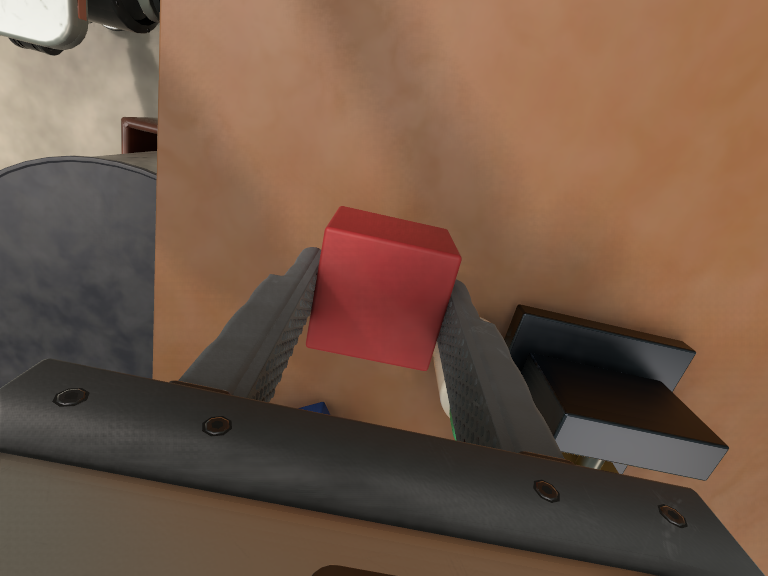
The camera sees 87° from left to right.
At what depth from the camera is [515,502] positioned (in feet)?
0.224

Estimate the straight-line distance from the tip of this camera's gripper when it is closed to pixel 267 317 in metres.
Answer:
0.090

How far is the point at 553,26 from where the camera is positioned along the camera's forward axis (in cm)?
24.8

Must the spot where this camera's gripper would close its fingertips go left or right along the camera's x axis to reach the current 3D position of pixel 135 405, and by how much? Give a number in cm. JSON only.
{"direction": "left", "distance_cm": 4.0}

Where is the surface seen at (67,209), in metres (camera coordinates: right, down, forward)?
(-0.415, -0.103, 0.532)

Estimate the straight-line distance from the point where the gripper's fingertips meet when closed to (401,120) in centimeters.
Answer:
12.6

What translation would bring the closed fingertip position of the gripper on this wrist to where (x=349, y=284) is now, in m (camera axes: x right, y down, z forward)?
(-0.014, 0.000, -0.030)

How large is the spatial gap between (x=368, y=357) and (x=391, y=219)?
71mm

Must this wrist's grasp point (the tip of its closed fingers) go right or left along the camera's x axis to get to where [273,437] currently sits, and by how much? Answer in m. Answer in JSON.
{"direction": "left", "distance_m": 0.017}

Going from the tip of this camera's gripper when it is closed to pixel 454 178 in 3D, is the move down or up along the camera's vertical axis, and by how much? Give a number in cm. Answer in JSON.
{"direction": "up", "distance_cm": 7.5}

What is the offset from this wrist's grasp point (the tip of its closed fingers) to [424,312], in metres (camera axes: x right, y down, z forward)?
(0.020, 0.012, -0.026)

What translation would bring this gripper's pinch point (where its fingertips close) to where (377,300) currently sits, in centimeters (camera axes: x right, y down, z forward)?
(-0.1, 0.7, -2.7)

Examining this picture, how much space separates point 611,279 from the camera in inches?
12.14

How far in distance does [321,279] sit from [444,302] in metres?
0.055

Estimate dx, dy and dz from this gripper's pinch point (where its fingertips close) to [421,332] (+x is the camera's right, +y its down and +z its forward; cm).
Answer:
(1.9, 2.2, -2.2)

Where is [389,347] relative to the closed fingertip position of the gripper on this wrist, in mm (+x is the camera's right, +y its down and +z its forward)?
(4, 29, -18)

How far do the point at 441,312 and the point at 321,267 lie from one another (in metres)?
0.057

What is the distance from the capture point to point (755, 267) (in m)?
0.302

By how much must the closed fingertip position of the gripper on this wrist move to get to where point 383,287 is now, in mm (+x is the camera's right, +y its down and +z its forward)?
(1, 1, -30)

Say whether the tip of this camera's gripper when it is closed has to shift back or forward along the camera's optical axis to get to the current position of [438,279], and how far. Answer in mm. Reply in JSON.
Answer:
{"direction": "back", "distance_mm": 32}
